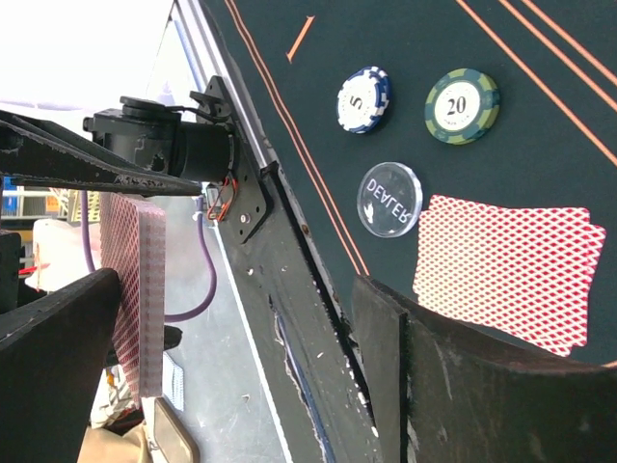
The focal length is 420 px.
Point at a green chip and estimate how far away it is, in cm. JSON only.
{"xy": [464, 95], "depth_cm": 22.3}
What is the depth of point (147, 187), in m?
0.163
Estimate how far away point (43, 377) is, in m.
0.094
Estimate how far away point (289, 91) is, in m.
0.372
